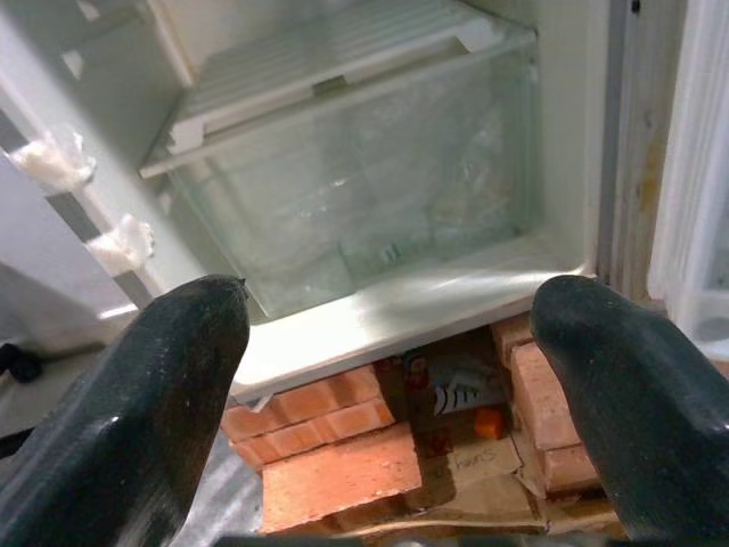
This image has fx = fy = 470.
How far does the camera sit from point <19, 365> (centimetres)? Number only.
97.6
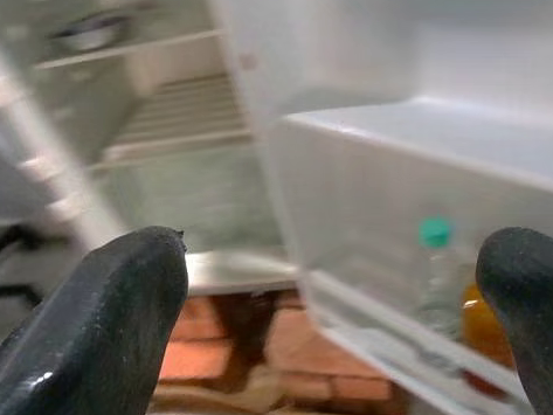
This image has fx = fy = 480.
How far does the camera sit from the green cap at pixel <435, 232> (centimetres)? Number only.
45.1
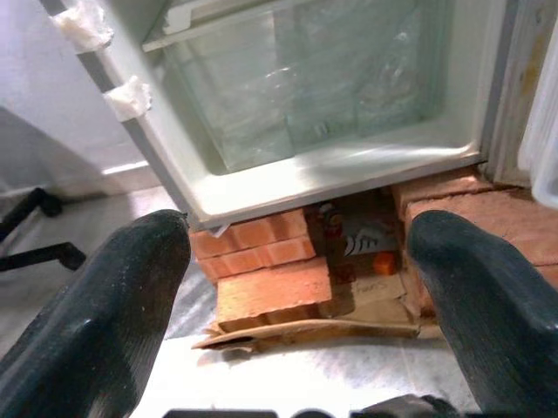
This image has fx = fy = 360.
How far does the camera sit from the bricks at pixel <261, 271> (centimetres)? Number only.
64.5
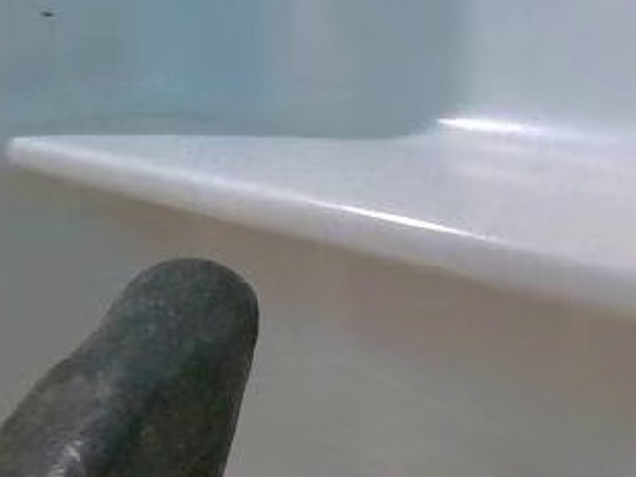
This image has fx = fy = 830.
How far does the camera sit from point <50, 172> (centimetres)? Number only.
24.3
